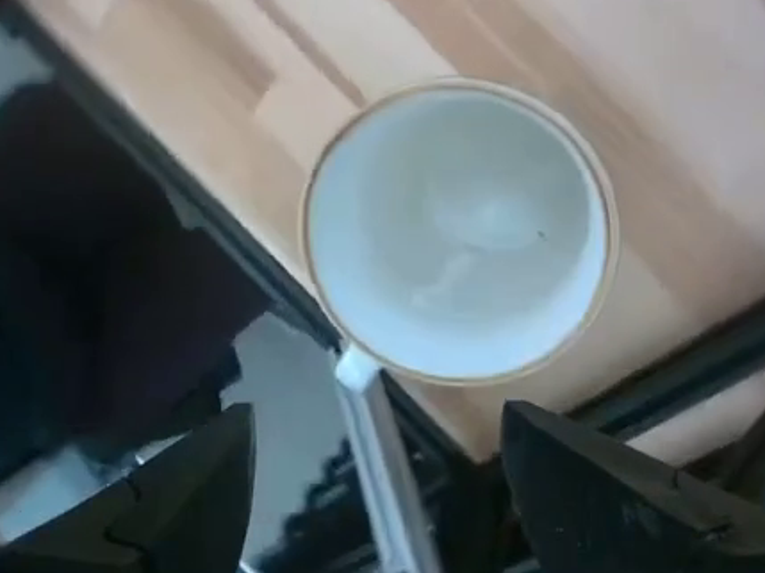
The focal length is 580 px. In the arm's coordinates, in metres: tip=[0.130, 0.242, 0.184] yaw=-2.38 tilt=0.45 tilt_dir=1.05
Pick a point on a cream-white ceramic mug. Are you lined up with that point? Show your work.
Cream-white ceramic mug: pixel (460, 218)
Where the gripper would land: (526, 185)
Offset right in the image ≈ -0.028 m
Offset up in the image ≈ -0.019 m
Image right, in the arm's axes = (cos(yaw), sin(yaw)) = (cos(-2.38), sin(-2.38)) = (-0.724, -0.690)
Image up, in the arm's axes = (-sin(yaw), cos(yaw)) = (0.690, -0.724)
Move = offset right × image right + offset up × image up = -0.028 × (-0.724, -0.690) + (-0.019) × (0.690, -0.724) = (0.007, 0.033) m
Target = tip + move = (0.130, 0.242) + (0.007, 0.033) = (0.137, 0.275) m
Distance to move = √(0.007² + 0.033²) = 0.034 m
Lined up (within 0.02 m)? 0.034 ≥ 0.02, so no
